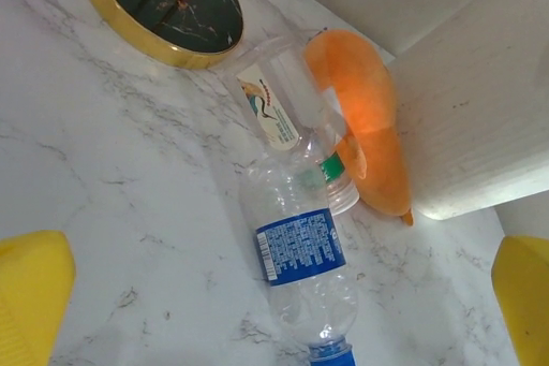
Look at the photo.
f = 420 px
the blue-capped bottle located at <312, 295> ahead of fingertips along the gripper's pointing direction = 11.5 cm
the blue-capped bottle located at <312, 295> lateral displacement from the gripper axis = 1.9 cm to the right
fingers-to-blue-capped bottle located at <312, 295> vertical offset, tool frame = 15.9 cm down
